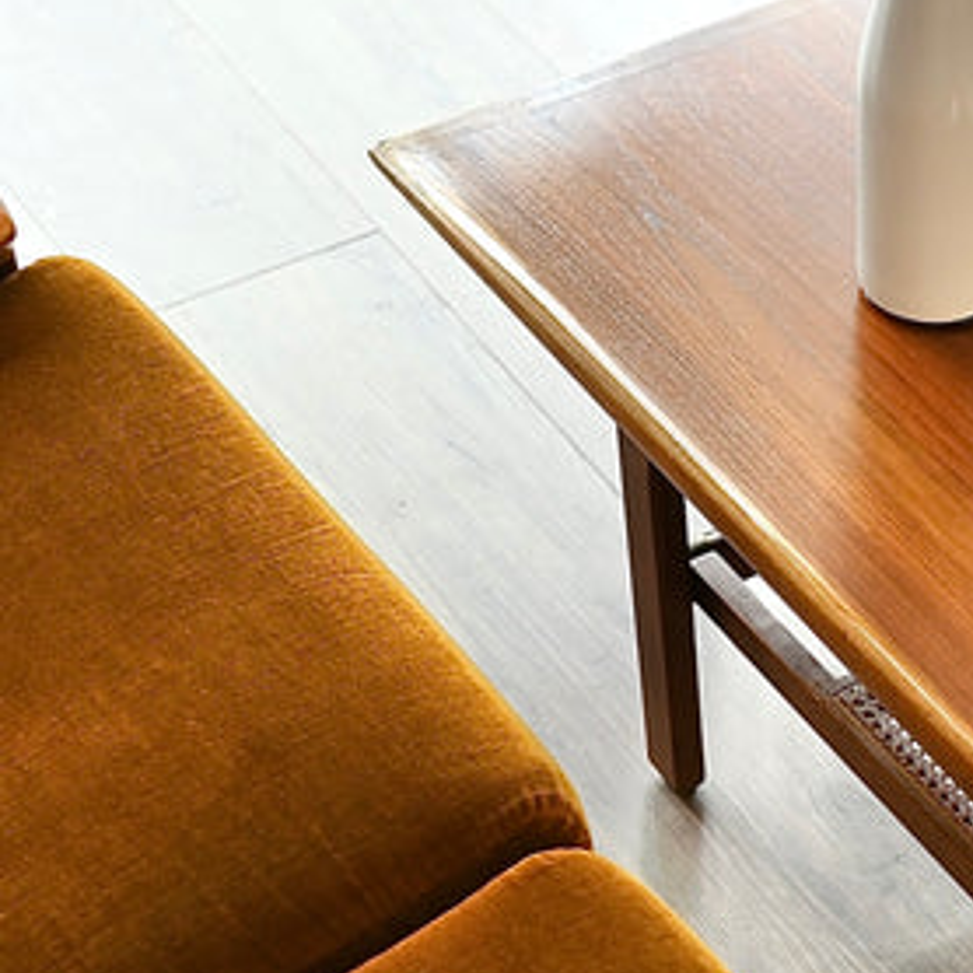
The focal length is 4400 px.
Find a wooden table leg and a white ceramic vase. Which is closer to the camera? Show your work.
Wooden table leg: pixel (663, 617), depth ≈ 296.0 cm
White ceramic vase: pixel (936, 124), depth ≈ 261.6 cm
Depths: 261.6 < 296.0
Closer: white ceramic vase
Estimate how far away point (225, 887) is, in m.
2.503
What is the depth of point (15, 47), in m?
3.714
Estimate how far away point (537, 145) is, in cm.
284.5
